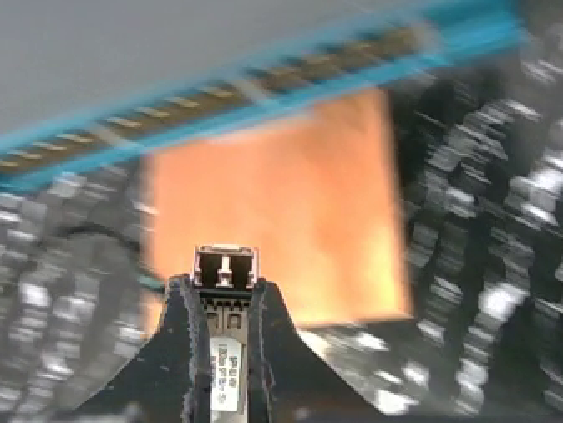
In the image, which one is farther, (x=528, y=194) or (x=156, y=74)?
(x=528, y=194)

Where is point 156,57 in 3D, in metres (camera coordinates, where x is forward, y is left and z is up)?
(0.242, 0.047, 0.058)

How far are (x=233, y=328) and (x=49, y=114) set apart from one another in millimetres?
163

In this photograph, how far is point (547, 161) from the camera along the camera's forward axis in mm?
496

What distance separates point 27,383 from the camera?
0.627 meters

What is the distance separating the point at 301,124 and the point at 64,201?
27.2 centimetres

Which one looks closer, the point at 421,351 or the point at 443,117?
the point at 421,351

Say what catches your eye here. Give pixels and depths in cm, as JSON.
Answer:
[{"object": "plug", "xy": [224, 270], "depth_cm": 13.7}]

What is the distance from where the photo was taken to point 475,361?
1.569ft

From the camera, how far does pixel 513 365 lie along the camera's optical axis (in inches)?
18.44

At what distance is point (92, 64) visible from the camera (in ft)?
0.840

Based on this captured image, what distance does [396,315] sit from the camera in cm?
49.7

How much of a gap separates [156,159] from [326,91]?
410mm

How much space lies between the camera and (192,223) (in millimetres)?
586

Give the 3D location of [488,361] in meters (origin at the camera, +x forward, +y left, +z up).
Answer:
(0.475, -0.147, -0.107)

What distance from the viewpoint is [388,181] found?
526 millimetres

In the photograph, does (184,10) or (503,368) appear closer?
(184,10)

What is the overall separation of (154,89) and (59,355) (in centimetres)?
45.6
